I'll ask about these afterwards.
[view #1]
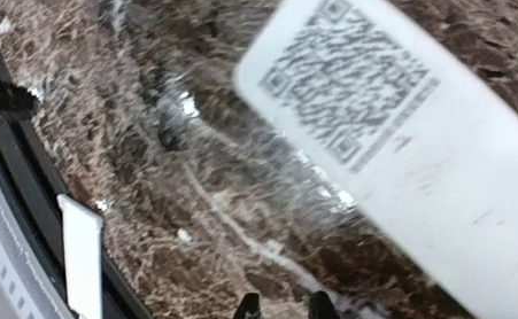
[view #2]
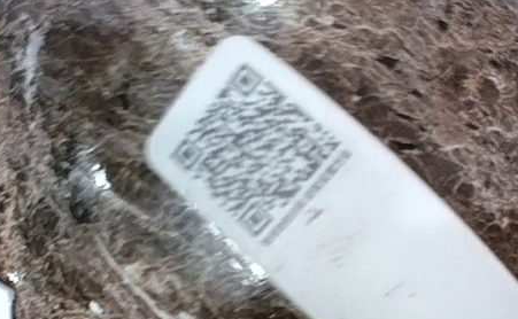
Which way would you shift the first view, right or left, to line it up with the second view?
left
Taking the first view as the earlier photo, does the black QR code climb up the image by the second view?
no
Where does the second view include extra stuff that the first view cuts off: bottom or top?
top
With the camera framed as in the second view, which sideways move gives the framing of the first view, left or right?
left
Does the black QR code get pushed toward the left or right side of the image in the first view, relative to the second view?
right
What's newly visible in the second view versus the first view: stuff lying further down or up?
up
